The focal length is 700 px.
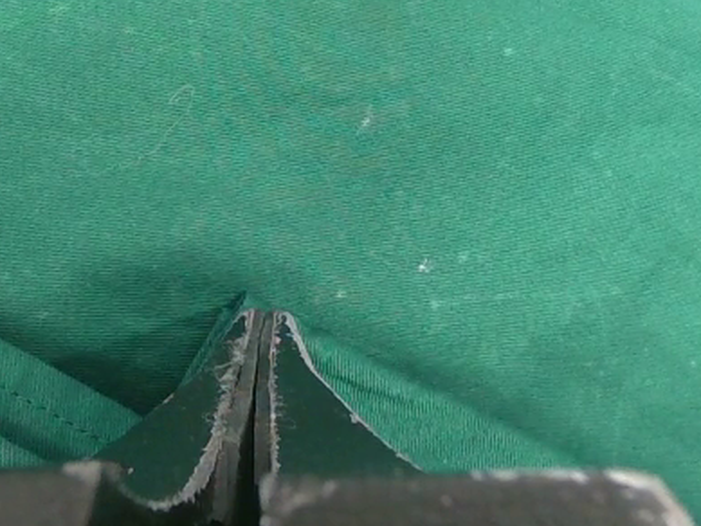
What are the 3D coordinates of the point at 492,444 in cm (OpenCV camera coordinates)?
(3.4, 4.4, 17.8)

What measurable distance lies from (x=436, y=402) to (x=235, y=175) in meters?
0.073

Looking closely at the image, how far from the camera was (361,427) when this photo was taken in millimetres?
90

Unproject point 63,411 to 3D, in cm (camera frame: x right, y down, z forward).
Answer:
(-5.2, 2.7, 12.6)

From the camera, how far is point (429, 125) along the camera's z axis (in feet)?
0.544

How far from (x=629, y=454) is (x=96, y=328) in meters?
0.150

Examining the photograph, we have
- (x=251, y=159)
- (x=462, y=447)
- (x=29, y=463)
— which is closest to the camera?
(x=29, y=463)

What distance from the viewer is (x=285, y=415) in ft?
0.302

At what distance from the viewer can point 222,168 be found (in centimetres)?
14.6

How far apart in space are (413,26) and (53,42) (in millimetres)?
80

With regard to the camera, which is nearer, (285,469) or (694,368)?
(285,469)

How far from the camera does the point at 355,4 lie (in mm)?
154

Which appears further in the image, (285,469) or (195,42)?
(195,42)

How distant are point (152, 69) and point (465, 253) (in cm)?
8.5

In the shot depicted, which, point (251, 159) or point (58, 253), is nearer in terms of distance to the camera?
point (58, 253)

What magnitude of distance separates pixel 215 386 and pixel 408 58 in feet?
0.310

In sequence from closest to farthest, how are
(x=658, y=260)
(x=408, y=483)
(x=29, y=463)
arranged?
(x=408, y=483)
(x=29, y=463)
(x=658, y=260)

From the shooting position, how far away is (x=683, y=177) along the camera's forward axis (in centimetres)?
19.9

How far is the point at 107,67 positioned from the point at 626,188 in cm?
13.6

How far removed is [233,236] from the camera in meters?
0.149

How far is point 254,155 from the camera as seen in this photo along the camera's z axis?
149 millimetres

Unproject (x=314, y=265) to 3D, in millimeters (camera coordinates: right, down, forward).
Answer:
(-8, 0, 157)

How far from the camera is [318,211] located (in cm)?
15.6
